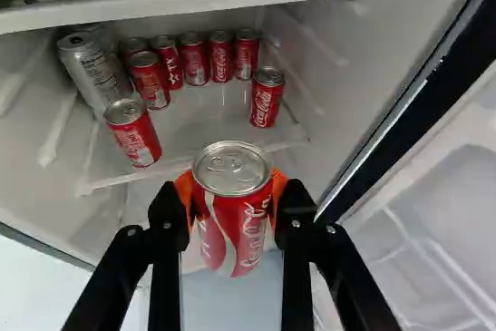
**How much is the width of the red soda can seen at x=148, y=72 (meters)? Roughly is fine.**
0.06 meters

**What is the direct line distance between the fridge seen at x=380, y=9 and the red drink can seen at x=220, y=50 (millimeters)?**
307 millimeters

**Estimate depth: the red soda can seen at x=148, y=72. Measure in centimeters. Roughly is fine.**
39 centimeters

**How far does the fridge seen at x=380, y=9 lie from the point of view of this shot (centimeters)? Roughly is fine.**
21 centimeters

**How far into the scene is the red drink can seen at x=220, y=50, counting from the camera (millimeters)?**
460 millimeters

